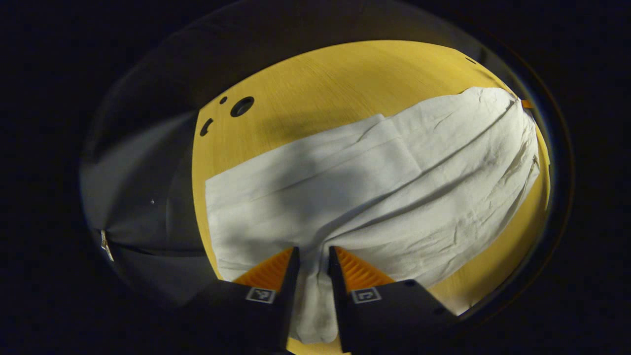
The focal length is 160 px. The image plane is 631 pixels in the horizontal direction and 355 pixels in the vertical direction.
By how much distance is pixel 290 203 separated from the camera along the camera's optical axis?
6.39 inches

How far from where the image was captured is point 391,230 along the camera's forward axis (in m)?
0.13

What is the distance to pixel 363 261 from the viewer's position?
0.10 meters

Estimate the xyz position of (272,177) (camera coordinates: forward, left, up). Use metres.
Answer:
(0.177, 0.049, 0.004)

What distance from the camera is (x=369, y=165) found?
0.494 feet

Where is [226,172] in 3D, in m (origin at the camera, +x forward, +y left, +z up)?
(0.200, 0.126, 0.013)

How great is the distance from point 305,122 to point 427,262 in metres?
0.23

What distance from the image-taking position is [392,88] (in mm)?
173

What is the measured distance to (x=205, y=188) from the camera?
0.20 metres

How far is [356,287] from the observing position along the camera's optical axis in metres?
0.07

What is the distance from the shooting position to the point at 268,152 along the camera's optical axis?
0.621ft

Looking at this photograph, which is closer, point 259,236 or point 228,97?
point 259,236

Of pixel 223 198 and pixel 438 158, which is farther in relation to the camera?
pixel 223 198

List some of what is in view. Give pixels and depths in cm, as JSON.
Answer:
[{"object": "wooden table", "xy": [345, 79], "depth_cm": 20.0}, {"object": "white trousers", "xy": [374, 187], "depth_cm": 14.2}]

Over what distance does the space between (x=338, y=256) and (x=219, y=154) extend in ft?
0.79

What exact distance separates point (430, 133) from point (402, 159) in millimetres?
60

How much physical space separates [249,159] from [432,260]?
0.841 feet

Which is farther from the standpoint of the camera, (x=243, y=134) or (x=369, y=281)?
(x=243, y=134)
